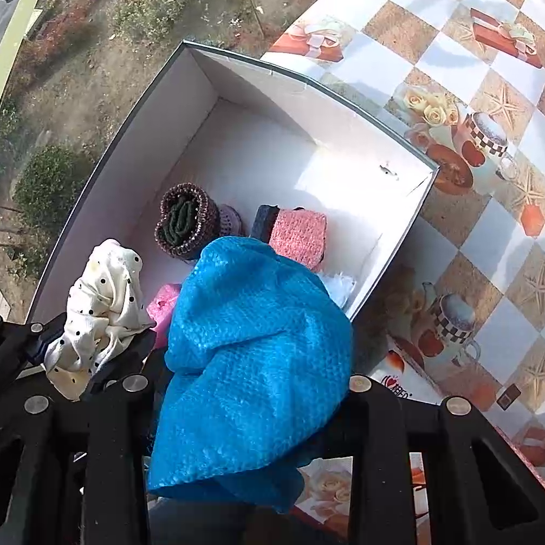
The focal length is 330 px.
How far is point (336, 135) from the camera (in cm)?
24.2
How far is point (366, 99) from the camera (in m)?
0.277
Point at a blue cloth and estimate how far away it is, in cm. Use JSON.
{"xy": [253, 351], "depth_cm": 7.8}
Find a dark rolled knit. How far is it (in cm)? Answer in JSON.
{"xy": [186, 225], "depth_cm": 23.4}
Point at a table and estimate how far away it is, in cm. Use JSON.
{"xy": [517, 92], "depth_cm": 23.7}
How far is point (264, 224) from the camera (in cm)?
23.8
